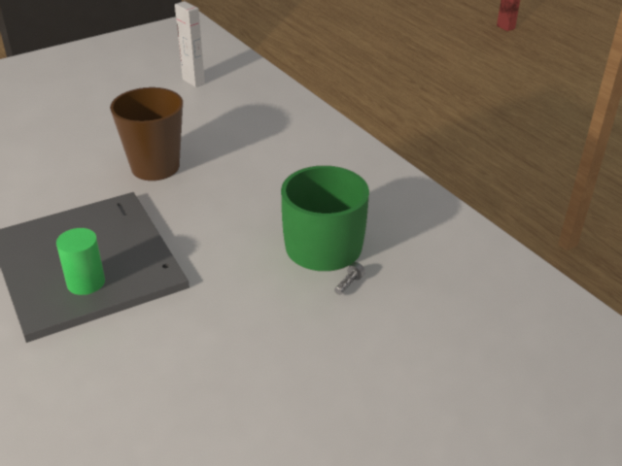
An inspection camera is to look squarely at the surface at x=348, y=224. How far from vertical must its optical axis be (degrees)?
89°.
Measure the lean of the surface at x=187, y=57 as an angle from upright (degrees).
0°.
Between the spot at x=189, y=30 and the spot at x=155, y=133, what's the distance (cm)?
21.8 centimetres.
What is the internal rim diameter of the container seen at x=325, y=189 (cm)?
7.1 centimetres.
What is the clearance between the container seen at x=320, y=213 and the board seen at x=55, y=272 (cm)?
9.7 centimetres.
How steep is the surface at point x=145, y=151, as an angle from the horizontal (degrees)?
82°.
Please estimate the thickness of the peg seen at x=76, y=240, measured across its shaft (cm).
3.3 centimetres.
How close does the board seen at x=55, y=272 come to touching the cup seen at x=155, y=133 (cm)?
3.2 centimetres.
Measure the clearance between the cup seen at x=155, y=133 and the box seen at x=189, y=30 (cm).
14.6 centimetres.
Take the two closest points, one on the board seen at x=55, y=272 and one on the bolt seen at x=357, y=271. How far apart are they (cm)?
13.0 centimetres.
